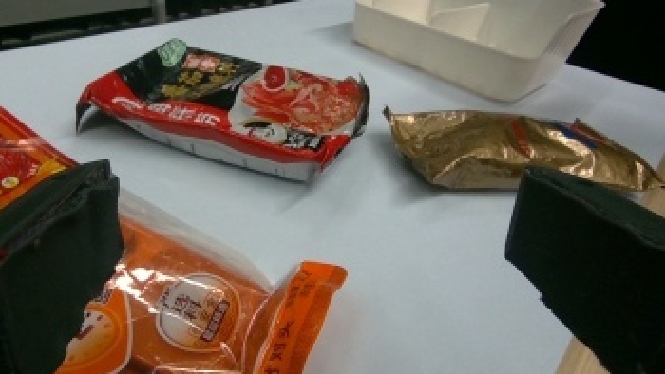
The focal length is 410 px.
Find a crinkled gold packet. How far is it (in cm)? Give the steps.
Position in the image: (470, 149)
Edge pixels: (397, 147), (632, 152)
Size in pixels = sqrt((632 - 397)**2 + (152 - 147)**2) = 235 px
Physical size ~ 16.8 cm
Depth = focal length * physical size / size in pixels = 410 * 16.8 / 235 = 29.3 cm
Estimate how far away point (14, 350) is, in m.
0.055
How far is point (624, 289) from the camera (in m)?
0.063
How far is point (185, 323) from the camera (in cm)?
16.4
